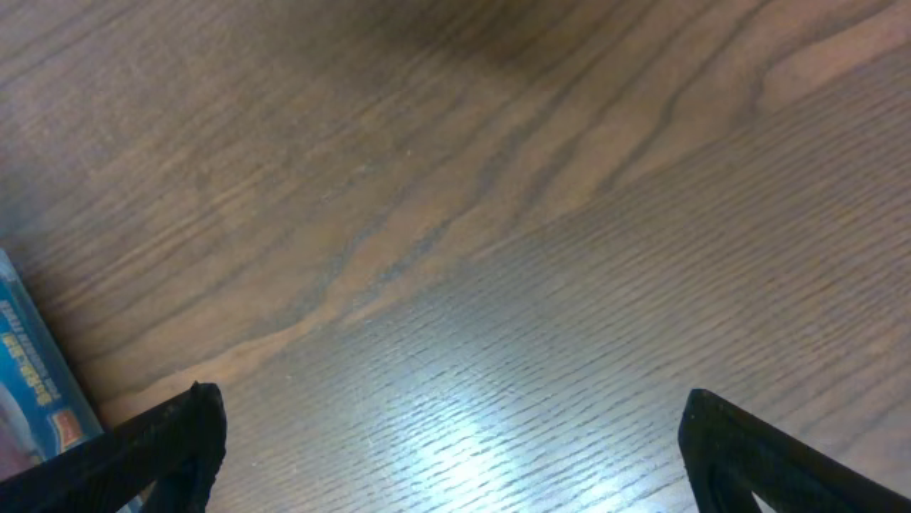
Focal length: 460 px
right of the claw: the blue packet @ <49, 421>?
No.
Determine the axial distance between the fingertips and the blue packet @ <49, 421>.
The blue packet @ <49, 421> is 107 mm ahead.
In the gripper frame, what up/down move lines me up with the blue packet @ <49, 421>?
The gripper should go 106 mm down.
